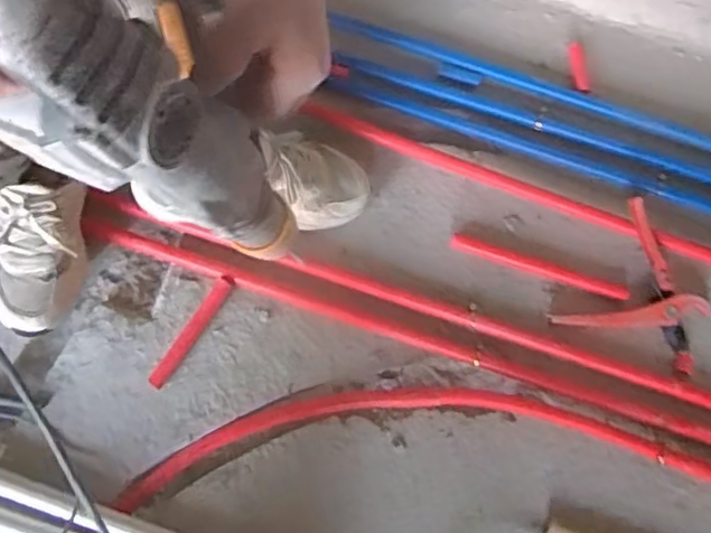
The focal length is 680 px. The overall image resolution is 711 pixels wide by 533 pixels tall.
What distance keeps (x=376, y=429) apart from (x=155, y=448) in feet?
0.897

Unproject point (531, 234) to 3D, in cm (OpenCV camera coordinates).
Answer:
(23.8, -4.3, 91.6)

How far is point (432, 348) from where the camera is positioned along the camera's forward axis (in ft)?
2.827

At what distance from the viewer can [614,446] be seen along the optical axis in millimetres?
857

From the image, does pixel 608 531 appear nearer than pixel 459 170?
Yes

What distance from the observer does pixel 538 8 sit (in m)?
1.033

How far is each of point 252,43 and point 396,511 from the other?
605 mm

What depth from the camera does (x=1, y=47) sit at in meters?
0.254

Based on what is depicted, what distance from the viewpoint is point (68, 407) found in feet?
2.774

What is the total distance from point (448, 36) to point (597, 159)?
298 millimetres

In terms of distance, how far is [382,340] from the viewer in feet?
2.891

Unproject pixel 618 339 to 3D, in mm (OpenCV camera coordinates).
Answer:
(344, 96, 884)

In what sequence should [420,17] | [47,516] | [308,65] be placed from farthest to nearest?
[420,17] > [47,516] > [308,65]

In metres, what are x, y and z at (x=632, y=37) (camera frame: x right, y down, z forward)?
(0.417, -0.345, 1.022)

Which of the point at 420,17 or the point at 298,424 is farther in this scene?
the point at 420,17

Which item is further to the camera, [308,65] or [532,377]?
[532,377]

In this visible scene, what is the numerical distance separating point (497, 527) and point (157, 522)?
40.5cm

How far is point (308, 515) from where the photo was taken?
0.794m

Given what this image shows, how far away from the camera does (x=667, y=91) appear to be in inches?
42.16

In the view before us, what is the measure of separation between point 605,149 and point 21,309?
0.789 metres

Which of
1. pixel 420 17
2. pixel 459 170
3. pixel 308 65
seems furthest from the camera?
pixel 420 17

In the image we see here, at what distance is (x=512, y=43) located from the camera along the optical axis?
103.1cm

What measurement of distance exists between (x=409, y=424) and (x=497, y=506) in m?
0.141
